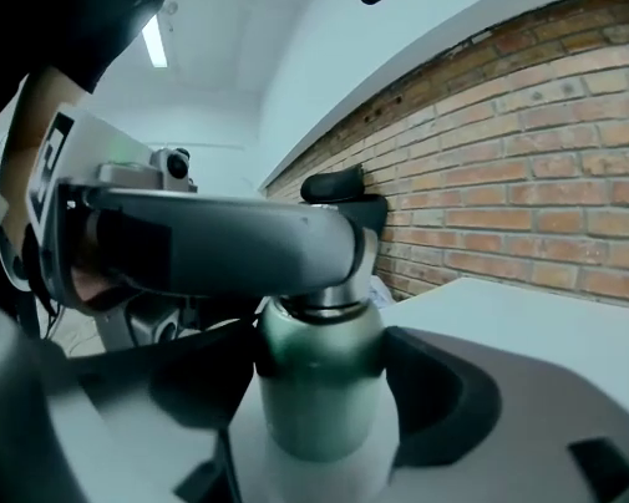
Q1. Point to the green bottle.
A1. x=320, y=385

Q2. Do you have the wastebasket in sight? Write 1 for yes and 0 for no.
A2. 0

